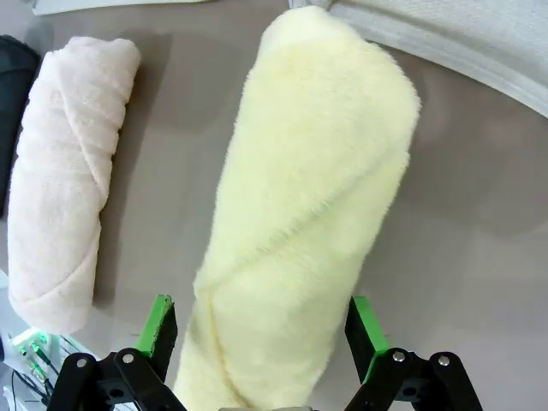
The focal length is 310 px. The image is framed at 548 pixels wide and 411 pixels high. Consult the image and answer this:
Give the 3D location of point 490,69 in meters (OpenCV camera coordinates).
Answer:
(0.124, -0.082, 0.136)

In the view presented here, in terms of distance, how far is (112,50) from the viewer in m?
0.154

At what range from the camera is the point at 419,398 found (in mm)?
85

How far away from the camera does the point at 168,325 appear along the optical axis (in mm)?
111

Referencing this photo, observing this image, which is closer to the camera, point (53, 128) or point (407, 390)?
point (407, 390)

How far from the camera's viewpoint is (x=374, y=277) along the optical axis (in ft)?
0.575

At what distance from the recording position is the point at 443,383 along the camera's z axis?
0.074m

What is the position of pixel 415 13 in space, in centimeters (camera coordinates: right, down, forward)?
(7.7, -10.8, 13.4)

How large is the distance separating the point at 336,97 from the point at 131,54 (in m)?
0.150

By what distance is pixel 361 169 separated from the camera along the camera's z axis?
0.097 m

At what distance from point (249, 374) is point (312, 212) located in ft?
0.251

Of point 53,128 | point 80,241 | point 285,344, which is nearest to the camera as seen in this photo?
point 285,344

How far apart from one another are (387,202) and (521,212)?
0.368ft

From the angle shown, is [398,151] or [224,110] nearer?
[398,151]

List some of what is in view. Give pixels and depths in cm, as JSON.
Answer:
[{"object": "yellow towel", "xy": [299, 214], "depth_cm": 10.0}, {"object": "cream-peach towel", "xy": [64, 189], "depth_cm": 16.4}]

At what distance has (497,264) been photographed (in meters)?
0.153

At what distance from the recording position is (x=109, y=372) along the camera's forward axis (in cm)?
8.1

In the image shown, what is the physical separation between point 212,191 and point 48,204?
4.27 inches
